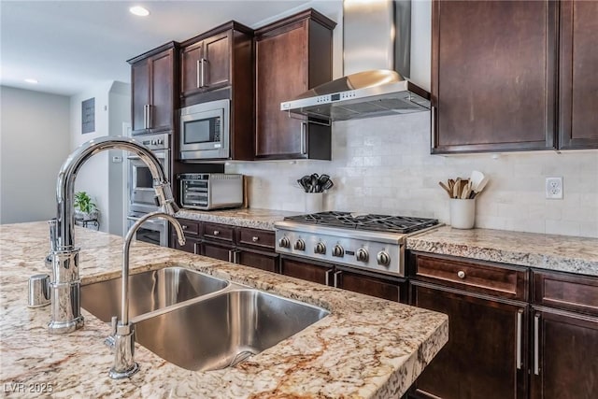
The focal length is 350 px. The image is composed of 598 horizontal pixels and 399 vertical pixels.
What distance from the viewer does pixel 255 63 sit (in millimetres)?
2975

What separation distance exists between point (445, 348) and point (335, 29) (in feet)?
7.77

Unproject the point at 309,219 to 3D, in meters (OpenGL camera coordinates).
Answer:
(0.07, -0.13, -2.30)

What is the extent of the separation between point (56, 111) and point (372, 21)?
5.66 m

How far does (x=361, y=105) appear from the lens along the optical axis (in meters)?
2.29

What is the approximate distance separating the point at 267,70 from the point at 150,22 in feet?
3.94

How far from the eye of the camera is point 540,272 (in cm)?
145

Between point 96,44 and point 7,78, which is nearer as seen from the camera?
point 96,44

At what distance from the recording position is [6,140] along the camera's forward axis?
17.3ft

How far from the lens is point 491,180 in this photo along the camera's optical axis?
2.12m

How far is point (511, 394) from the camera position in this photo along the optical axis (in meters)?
1.53

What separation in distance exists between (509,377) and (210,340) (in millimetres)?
1321

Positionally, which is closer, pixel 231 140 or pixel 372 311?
pixel 372 311

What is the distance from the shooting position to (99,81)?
5160 millimetres

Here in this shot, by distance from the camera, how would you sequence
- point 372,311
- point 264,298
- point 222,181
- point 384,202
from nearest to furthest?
point 372,311
point 264,298
point 384,202
point 222,181

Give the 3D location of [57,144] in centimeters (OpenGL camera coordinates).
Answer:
(-395, 90, -581)

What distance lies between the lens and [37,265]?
130 centimetres

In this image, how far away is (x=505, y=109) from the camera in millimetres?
1799

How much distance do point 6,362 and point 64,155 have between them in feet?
20.9

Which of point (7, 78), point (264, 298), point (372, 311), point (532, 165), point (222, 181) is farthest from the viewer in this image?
point (7, 78)

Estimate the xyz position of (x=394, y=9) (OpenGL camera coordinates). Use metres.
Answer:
(0.63, 1.25, -2.34)

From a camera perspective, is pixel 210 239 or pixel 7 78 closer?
pixel 210 239

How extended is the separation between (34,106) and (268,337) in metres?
6.42
